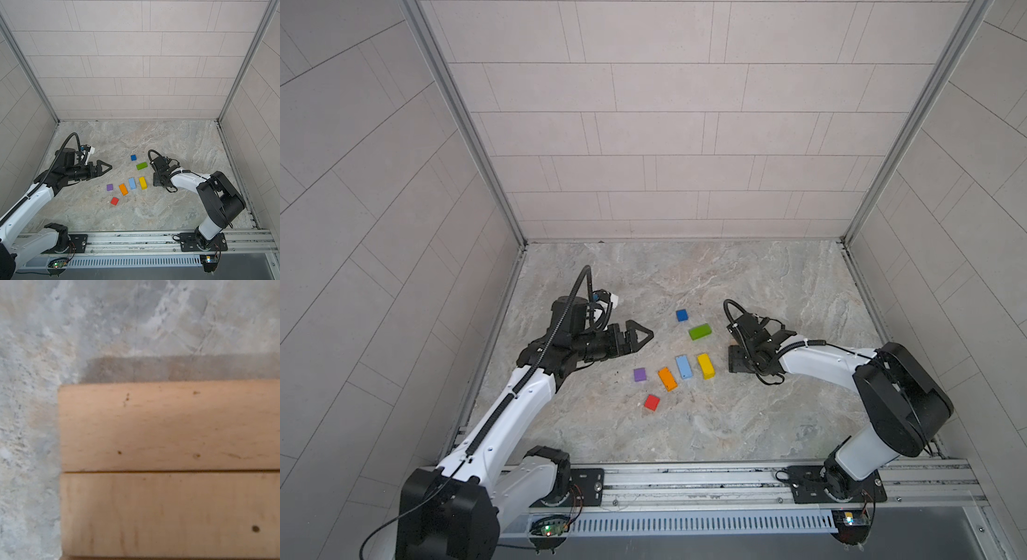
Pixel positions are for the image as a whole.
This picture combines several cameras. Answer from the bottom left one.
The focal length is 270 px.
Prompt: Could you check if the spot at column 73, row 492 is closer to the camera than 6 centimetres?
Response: no

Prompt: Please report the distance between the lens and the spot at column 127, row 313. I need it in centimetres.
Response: 9.6 centimetres

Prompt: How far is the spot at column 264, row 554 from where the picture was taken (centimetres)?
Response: 7.6 centimetres

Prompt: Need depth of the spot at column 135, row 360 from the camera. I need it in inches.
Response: 3.8 inches

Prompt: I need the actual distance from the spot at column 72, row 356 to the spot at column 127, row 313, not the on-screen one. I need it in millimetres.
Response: 23 millimetres

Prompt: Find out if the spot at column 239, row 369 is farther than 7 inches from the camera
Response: no

